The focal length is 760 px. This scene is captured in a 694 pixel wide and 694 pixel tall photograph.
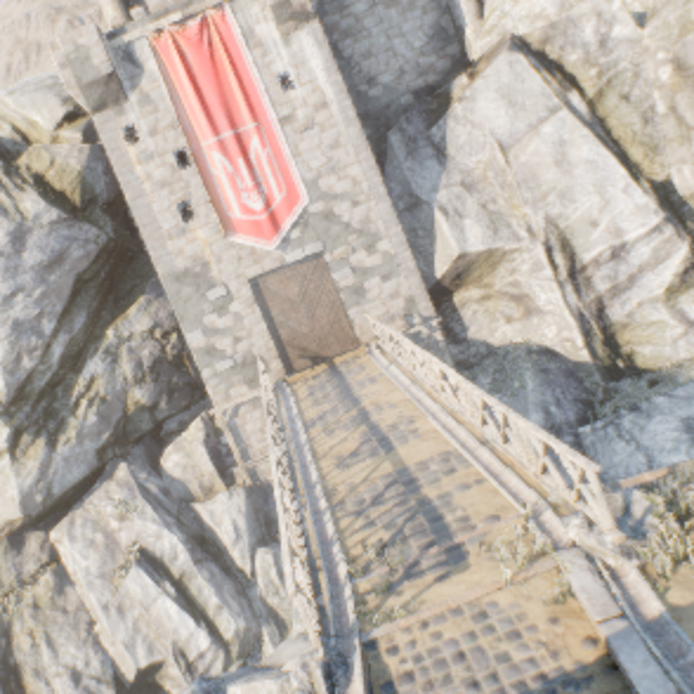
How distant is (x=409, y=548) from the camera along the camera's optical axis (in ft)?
42.5

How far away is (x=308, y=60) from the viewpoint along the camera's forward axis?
26.9 m

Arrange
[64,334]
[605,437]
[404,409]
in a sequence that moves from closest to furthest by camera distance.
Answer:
1. [404,409]
2. [605,437]
3. [64,334]

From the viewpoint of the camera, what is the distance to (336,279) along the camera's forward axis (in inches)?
1113

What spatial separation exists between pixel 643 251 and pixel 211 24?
662 inches

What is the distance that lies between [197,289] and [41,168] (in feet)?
27.3

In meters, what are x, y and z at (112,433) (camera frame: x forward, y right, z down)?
(28.53, -9.15, 3.25)

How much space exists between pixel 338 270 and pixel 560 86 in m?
10.4

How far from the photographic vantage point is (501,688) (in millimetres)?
9714

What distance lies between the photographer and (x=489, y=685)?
9.79m

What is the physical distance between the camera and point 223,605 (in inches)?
1046

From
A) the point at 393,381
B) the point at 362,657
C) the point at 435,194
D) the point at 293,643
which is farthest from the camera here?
the point at 435,194

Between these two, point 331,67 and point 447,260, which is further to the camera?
point 447,260

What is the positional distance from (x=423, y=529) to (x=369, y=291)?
52.8 ft

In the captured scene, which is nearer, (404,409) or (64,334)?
(404,409)

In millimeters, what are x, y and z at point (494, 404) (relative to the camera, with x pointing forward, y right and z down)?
(14193, 2543, 961)

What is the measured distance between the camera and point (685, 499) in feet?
37.8

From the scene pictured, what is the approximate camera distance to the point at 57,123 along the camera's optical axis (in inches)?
1145

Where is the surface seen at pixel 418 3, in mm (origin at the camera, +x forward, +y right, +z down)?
(30061, 2800, -13945)

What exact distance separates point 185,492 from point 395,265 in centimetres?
1173

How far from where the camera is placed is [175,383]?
2956 cm

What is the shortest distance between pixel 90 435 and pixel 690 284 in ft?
70.4
